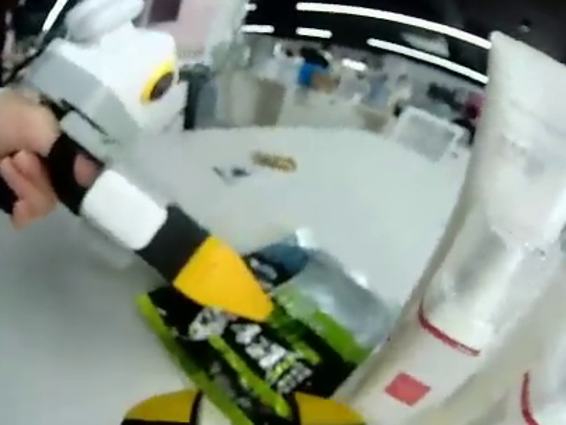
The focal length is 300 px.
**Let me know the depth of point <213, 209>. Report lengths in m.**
I'd estimate 0.281 m.

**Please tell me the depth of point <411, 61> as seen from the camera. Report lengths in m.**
Roughly 3.641 m from the viewpoint.

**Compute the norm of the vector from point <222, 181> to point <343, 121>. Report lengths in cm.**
Best guess: 244.3 cm.

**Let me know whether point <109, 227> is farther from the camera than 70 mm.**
yep

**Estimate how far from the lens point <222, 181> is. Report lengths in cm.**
That's 34.4 cm.

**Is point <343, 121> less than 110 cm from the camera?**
nope

